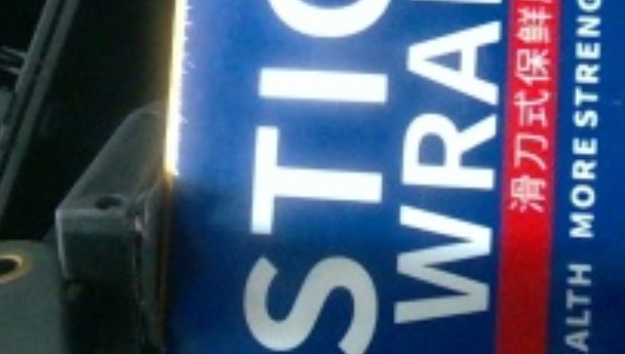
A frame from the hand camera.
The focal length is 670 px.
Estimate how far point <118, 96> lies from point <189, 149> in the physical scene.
0.922 m
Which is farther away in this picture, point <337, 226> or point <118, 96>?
Point <118, 96>
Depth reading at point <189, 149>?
0.085 m
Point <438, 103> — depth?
0.085 m
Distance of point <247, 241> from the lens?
0.086 m
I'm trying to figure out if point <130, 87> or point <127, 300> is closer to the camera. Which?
Point <127, 300>
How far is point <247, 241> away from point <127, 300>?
0.016 m
